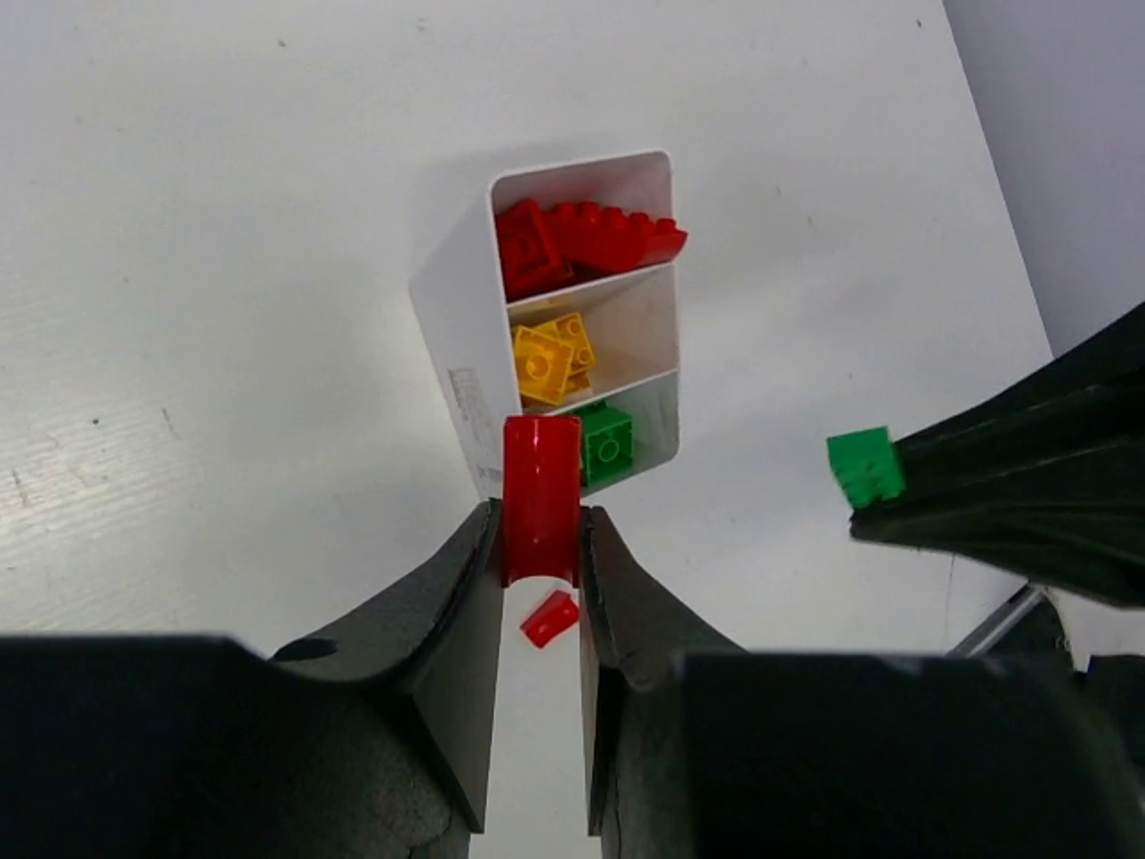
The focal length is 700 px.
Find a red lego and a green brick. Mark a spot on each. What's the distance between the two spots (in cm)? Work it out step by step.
Red lego: pixel (605, 240), depth ≈ 32.0 cm
Green brick: pixel (865, 460), depth ≈ 18.6 cm
Difference across the image ≈ 11.4 cm
Depth difference = 32.0 − 18.6 = 13.4 cm
Distance = √(difference across the image² + depth difference²) = √(11.4² + 13.4²) = 17.6 cm
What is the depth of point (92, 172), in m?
0.325
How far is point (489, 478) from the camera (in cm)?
37.5
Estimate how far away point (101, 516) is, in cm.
31.7
